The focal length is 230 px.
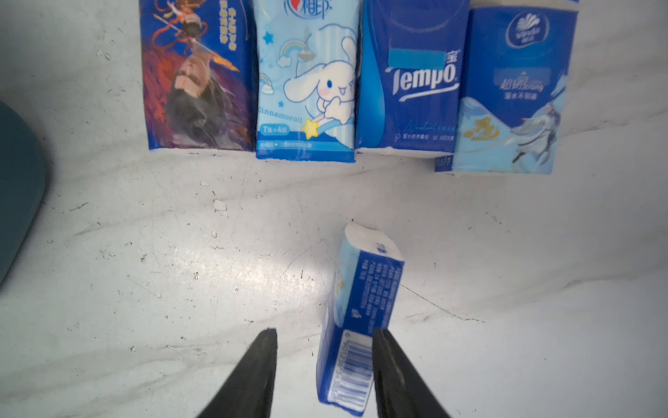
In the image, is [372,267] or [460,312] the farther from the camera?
[460,312]

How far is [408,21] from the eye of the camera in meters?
0.109

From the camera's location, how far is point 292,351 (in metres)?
0.164

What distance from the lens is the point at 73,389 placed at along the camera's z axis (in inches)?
6.55

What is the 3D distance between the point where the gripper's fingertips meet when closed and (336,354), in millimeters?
25

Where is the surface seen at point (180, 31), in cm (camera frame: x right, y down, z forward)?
(-6.7, -7.7, 10.8)

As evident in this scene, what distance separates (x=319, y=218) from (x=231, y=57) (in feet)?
0.303

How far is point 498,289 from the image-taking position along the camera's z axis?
161 millimetres

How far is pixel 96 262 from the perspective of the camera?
0.154 m

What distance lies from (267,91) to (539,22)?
0.432 feet

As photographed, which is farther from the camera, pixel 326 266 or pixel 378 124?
pixel 326 266

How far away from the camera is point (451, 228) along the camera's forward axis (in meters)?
0.154

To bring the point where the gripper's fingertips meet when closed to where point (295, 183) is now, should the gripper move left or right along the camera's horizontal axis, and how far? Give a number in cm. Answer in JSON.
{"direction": "left", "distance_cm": 2.0}

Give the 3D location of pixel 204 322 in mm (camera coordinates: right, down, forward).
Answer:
(-83, 72, 161)

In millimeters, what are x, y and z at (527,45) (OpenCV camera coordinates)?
(96, -73, 111)

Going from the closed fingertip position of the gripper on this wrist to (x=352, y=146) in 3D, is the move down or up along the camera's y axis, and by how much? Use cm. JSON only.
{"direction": "up", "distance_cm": 8.2}

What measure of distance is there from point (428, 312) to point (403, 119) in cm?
12.2

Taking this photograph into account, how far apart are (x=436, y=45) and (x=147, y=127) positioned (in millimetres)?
144

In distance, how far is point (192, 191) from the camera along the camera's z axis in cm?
14.9

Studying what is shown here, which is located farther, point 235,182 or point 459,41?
point 235,182

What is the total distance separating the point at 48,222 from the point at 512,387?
0.336m

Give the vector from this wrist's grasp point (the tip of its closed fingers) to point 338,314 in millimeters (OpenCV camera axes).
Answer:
(5, -3, 20)

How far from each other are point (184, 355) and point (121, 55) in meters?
0.183

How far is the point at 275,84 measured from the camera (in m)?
0.111

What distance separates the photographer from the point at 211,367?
0.542ft
